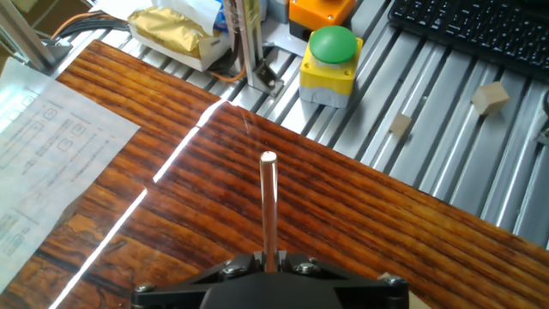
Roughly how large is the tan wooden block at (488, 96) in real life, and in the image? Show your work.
Actual size ≈ 3.9 cm
Edge pixels: (482, 86), (498, 111)
Size in pixels = sqrt((498 - 482)^2 + (111 - 86)^2) = 30 px
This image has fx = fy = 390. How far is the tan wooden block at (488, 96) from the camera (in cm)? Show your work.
Depth = focal length * actual size / size in pixels = 390 * 3.9 / 30 = 50.7 cm
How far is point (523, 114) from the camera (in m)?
0.527
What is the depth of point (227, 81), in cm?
55.6
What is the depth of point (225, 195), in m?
0.480
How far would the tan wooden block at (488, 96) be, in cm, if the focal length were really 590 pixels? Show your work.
Depth = focal length * actual size / size in pixels = 590 * 3.9 / 30 = 76.7 cm
